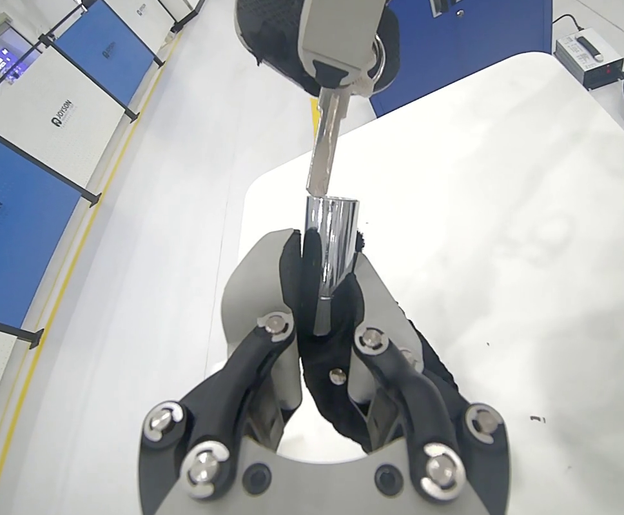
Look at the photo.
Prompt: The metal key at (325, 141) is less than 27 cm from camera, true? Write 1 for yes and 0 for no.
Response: 1

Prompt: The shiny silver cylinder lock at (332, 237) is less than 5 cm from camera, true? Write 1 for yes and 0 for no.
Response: 0

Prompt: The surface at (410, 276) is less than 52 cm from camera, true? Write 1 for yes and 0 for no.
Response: 1

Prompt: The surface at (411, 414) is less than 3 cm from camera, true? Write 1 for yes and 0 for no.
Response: 0

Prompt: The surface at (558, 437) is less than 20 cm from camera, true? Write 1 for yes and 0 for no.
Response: 0

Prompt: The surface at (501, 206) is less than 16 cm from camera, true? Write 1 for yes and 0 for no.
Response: 0

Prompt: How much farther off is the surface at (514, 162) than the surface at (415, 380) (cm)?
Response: The gap is 32.0 cm.

